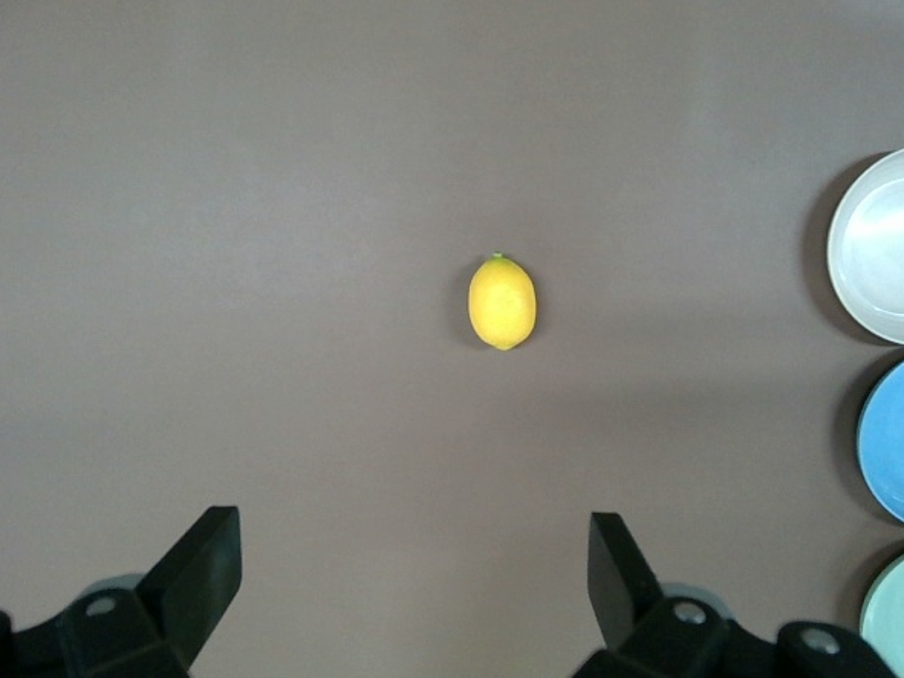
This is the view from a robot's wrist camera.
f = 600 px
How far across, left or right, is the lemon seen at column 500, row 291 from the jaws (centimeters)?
Right: 5.4 centimetres

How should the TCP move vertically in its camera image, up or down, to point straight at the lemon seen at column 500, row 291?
Up

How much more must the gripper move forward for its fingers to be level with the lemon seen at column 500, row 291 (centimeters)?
39.2 centimetres

